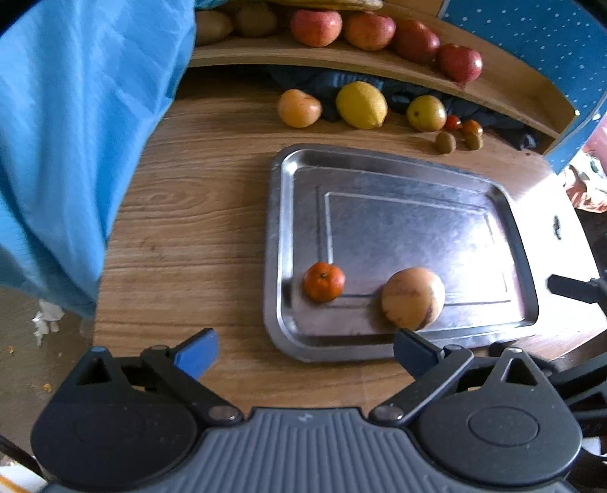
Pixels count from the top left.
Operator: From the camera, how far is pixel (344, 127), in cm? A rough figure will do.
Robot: Approximately 31 centimetres.
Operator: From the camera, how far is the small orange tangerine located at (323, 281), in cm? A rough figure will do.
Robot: Approximately 20 centimetres.
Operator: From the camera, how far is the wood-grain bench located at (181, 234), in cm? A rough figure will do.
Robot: Approximately 22 centimetres.
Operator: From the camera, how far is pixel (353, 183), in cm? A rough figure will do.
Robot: Approximately 27 centimetres.
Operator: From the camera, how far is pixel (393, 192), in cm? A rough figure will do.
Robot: Approximately 27 centimetres.
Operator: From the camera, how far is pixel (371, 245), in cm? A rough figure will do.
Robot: Approximately 25 centimetres.
